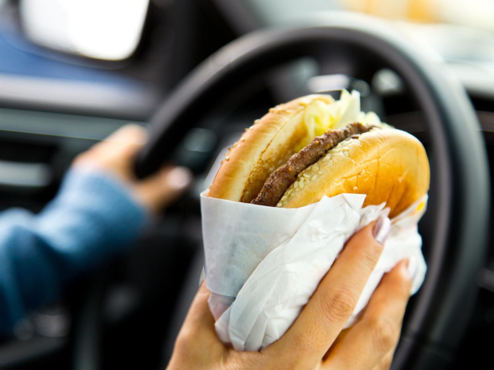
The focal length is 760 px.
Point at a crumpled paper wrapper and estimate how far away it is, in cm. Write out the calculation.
Pixel: (289, 260)
Edges: (206, 284), (422, 214)
Size in the image = √((422 − 206)² + (284 − 214)²) = 227 px
True size ≈ 11.5 cm
Depth = focal length × true size / size in the image = 760 × 11.5 / 227 = 38.5 cm
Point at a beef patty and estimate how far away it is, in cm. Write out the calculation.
Pixel: (304, 162)
Edges: (251, 203), (357, 123)
Size in the image = √((357 − 251)² + (203 − 123)²) = 133 px
True size ≈ 6.7 cm
Depth = focal length × true size / size in the image = 760 × 6.7 / 133 = 38.3 cm
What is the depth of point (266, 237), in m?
0.379
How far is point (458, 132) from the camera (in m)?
0.462
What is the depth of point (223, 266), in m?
0.391
